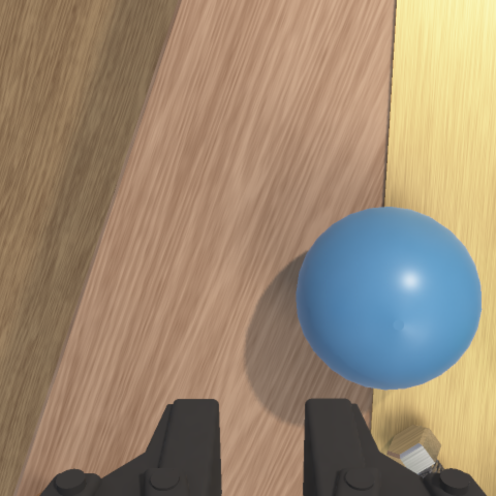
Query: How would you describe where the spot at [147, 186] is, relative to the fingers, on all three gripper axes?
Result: left by 4.9 cm, up by 1.3 cm, forward by 15.4 cm
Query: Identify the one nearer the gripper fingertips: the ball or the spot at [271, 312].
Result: the ball
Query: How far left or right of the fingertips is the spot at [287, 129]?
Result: right by 1.1 cm
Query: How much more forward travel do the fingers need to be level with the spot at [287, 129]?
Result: 15.4 cm
